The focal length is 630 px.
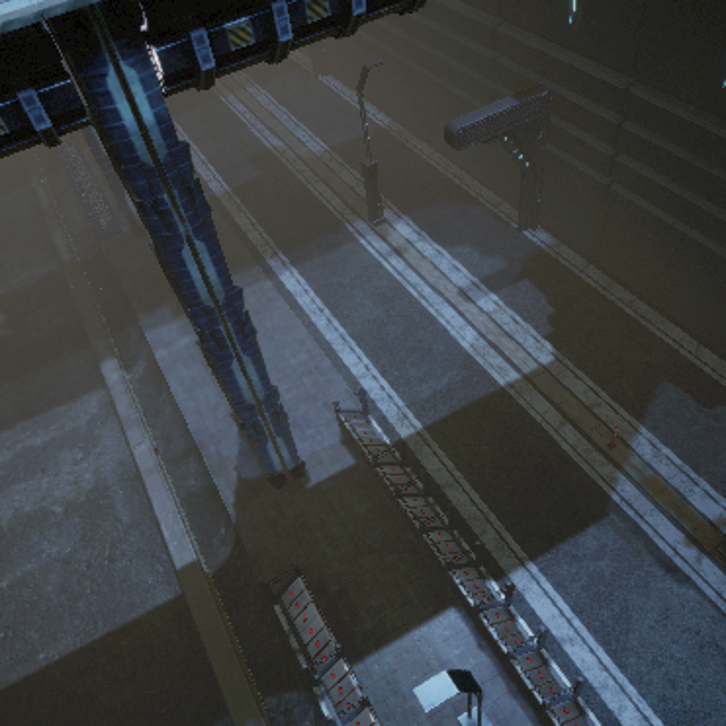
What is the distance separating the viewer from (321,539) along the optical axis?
1616 cm

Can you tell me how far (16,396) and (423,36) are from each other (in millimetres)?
20773

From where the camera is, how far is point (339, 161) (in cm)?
2971

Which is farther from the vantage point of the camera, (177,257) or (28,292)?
(28,292)

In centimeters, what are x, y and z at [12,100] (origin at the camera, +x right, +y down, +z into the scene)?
(-497, -362, 950)

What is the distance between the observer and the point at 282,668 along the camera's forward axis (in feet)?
47.6

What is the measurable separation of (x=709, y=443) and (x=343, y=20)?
13.5 meters

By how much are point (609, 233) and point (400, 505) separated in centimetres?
1180

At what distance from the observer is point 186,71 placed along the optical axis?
34.8 ft

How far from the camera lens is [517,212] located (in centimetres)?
2510

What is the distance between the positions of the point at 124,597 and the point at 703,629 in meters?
14.8

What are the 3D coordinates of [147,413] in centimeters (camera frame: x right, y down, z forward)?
(-749, 190, 2174)

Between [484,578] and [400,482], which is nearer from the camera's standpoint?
[484,578]

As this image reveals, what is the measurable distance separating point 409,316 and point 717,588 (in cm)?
1232

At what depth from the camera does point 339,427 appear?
18790 mm

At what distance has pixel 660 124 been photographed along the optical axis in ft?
57.4

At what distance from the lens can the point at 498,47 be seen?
73.5 ft

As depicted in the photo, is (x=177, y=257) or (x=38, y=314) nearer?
(x=177, y=257)

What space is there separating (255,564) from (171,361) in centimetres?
889

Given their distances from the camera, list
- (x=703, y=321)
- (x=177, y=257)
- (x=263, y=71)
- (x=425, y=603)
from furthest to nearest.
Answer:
(x=263, y=71), (x=703, y=321), (x=425, y=603), (x=177, y=257)

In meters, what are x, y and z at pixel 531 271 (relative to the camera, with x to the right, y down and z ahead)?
(5.89, -3.04, 22.57)

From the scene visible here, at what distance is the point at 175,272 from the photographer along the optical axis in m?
12.2

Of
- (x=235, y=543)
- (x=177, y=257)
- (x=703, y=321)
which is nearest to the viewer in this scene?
(x=177, y=257)
